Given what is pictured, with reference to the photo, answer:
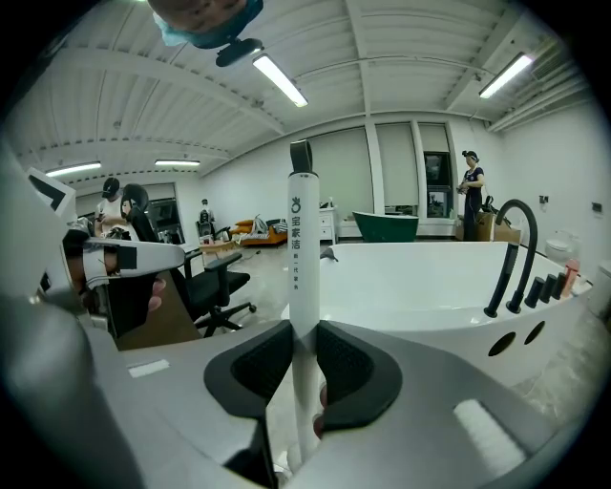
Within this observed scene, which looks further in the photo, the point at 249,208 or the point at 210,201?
the point at 210,201

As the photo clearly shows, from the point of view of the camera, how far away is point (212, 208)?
175.93 inches

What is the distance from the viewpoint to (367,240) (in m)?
2.560

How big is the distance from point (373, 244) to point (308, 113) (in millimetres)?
3045

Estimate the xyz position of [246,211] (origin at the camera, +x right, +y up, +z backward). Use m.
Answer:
(-1.719, 1.016, -3.958)

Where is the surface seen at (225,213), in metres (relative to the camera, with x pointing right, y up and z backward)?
(-2.617, 1.077, -4.291)

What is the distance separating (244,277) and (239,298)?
661 millimetres

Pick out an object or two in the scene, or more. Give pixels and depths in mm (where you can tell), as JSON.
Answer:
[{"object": "white bathtub", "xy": [419, 282], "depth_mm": 695}, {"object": "person", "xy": [472, 196]}]

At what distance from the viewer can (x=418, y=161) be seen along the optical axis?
2.160 metres

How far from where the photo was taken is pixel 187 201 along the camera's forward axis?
3768 millimetres

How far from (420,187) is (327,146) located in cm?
214.4

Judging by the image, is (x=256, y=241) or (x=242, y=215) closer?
(x=256, y=241)

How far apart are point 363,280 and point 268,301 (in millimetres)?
934

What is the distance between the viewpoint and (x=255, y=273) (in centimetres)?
202.0

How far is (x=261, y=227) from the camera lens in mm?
3264

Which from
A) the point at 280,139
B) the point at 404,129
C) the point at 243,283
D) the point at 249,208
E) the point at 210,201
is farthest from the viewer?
the point at 210,201

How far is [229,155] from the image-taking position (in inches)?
131.23

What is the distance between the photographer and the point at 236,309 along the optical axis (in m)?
1.059
